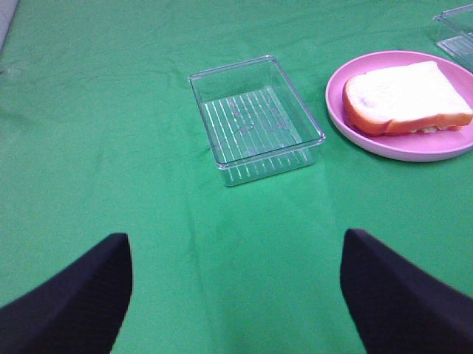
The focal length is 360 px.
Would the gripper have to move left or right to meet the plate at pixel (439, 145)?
right

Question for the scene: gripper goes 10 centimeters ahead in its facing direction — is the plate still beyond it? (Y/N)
Y

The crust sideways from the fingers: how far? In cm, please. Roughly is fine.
right: 27 centimeters

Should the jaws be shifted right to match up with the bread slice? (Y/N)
Y

